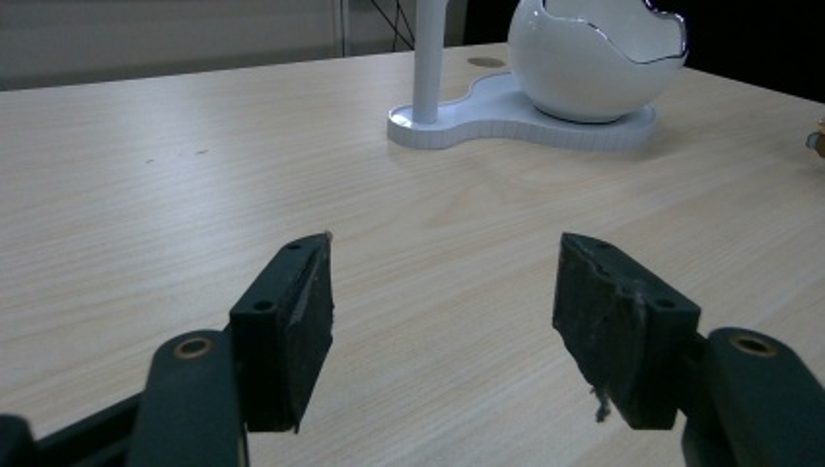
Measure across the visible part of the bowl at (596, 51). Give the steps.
Actual size ≈ 12.3 cm
Edge pixels: (510, 61), (683, 61)
Size in pixels = 683 - 510 = 173 px
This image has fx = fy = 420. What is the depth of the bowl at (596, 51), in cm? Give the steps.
Distance from the camera = focal length · actual size / size in pixels = 420 · 12.3 / 173 = 29.9 cm
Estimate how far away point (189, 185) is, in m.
0.262
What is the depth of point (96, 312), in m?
0.177
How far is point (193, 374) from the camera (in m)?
0.061
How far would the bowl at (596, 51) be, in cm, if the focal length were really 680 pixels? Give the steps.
Distance from the camera = focal length · actual size / size in pixels = 680 · 12.3 / 173 = 48.3 cm
